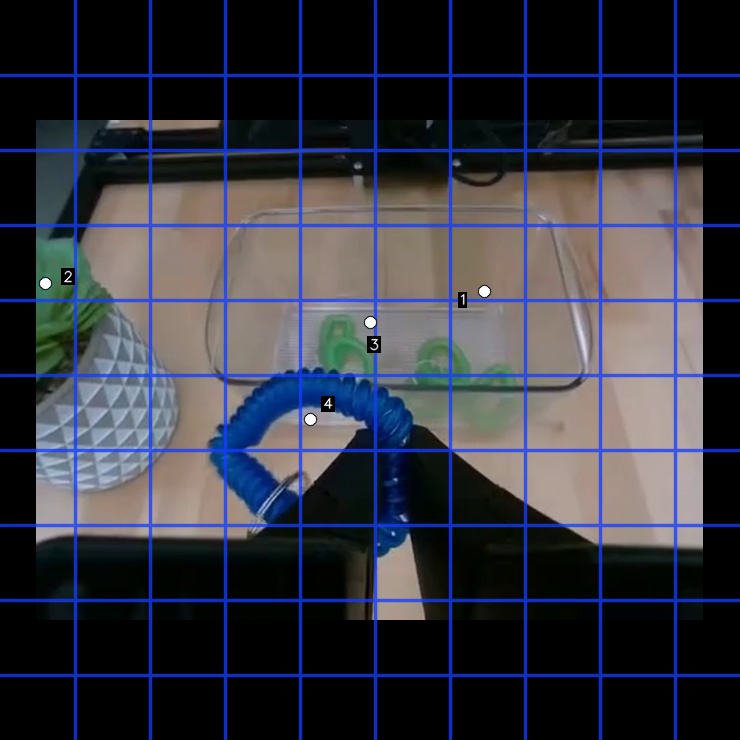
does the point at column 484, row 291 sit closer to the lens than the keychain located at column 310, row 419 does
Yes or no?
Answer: no
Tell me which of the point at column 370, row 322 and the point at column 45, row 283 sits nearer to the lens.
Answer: point at column 45, row 283
